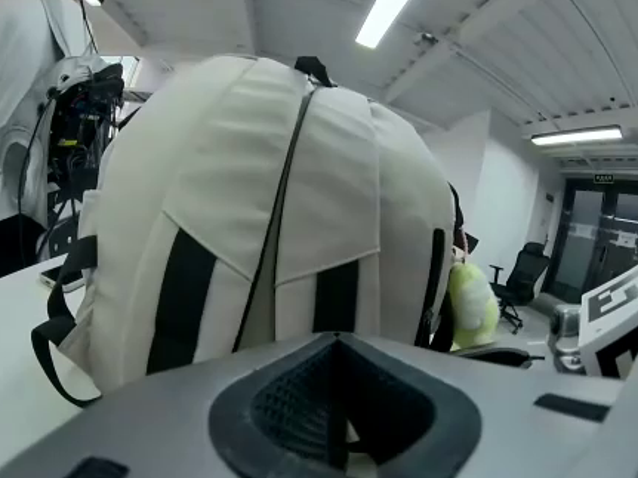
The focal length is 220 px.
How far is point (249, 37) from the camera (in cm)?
213.7
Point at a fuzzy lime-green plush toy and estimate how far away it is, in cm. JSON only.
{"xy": [474, 304], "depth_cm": 18.5}
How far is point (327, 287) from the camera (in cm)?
12.9
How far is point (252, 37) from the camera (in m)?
2.178
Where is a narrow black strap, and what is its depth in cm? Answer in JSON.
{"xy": [336, 284], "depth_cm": 13.0}
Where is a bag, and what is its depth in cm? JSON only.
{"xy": [264, 206], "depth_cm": 13.1}
